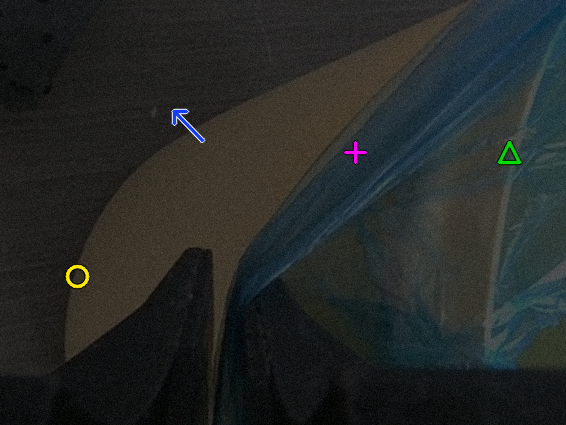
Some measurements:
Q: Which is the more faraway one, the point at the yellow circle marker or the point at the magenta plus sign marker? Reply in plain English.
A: My answer is the point at the yellow circle marker.
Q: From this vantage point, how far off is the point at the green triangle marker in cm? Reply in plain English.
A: 12.0 cm, roughly.
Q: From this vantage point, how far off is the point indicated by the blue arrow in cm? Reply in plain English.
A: The depth is 35.6 cm.
